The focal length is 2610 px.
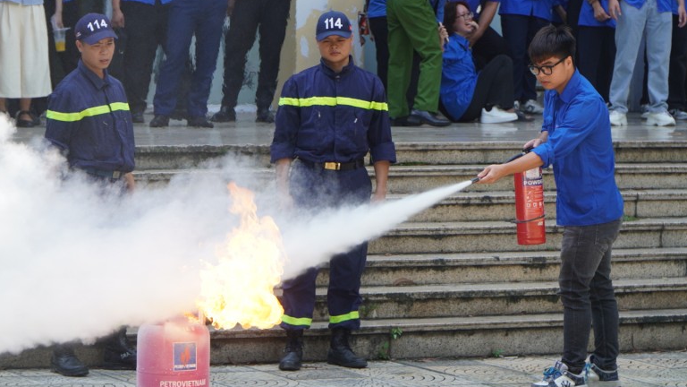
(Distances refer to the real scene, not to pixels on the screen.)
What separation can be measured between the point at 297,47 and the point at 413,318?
12.5 meters

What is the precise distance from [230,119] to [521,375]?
11.2m

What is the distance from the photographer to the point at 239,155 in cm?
2109

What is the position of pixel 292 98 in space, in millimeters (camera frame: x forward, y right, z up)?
(17595, -341, 642)

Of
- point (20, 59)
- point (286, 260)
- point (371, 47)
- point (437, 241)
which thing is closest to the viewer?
point (286, 260)

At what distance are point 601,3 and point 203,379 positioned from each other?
14.8 metres

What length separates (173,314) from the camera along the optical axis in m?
14.5

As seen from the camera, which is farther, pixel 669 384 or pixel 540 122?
pixel 540 122

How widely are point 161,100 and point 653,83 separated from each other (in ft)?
18.5

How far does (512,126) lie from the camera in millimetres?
27324

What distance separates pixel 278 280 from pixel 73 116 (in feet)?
7.08

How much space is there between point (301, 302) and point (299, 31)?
13.5m

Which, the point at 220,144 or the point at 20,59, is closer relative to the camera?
the point at 220,144

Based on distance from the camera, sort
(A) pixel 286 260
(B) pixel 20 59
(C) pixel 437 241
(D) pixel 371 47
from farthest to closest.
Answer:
(D) pixel 371 47
(B) pixel 20 59
(C) pixel 437 241
(A) pixel 286 260

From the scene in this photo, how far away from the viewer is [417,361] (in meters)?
17.9

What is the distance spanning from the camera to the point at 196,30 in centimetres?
2620

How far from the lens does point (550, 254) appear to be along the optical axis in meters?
19.9

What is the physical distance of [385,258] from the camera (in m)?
19.4

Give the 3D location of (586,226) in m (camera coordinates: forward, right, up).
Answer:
(15.71, 1.46, -0.20)

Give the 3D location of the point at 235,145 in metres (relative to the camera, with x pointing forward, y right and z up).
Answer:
(21.29, -0.88, 0.39)

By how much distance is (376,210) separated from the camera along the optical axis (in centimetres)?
1728

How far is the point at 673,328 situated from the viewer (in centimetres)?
1887

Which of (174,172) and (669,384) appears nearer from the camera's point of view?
(669,384)
